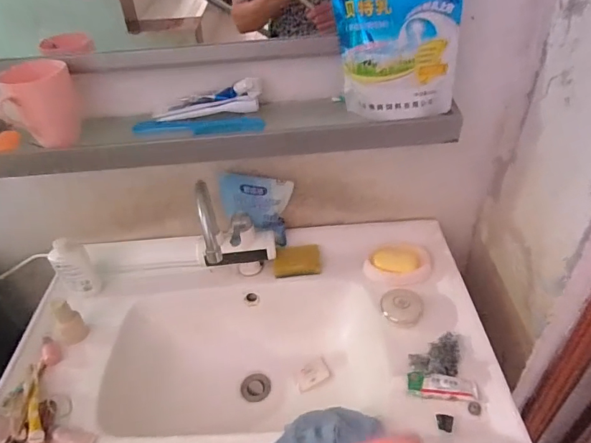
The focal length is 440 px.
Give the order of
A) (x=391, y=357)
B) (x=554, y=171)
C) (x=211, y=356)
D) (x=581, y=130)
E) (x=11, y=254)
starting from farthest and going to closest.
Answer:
(x=11, y=254) > (x=211, y=356) > (x=391, y=357) > (x=554, y=171) > (x=581, y=130)

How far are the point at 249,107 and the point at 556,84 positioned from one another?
44.0 centimetres

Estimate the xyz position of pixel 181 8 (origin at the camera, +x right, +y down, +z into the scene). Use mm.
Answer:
(-478, -893, 1828)

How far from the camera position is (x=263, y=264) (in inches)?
34.69

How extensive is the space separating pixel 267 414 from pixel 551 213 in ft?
1.947

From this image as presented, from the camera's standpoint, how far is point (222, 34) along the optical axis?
185.3 cm

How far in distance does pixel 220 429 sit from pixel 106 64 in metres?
0.724

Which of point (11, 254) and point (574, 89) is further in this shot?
point (11, 254)

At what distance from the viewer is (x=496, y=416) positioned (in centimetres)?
61.7

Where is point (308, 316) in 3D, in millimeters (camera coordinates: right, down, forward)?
(25, 188, 859)

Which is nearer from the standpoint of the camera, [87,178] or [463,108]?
[463,108]

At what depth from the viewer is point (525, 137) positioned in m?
0.694

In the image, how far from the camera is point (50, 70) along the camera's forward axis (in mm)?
619

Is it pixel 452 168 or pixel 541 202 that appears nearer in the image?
pixel 541 202

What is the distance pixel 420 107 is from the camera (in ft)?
2.091

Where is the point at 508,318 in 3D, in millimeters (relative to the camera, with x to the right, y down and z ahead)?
(386, 176, 788)

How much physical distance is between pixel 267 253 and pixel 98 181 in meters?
0.368

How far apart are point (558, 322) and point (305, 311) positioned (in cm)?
42.9

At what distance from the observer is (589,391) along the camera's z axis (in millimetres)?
922

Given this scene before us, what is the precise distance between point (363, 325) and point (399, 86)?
1.343 feet

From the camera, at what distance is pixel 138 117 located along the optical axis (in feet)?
2.308

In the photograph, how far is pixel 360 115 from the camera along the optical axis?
2.178 feet

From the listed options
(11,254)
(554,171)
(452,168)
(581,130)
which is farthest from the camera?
(11,254)
